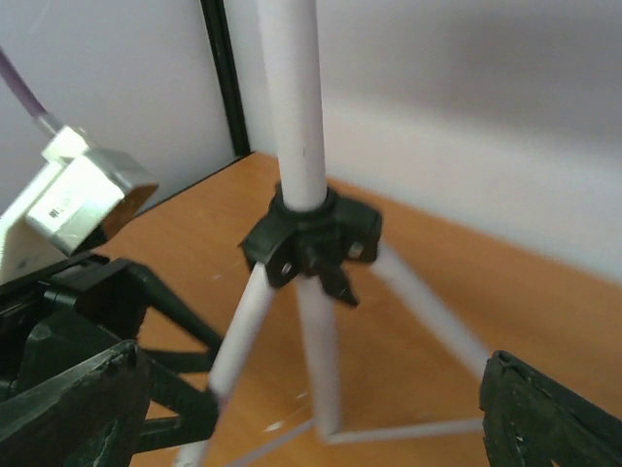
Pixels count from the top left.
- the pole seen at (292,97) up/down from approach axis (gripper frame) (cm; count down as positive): -5
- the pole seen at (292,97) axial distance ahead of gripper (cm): 7
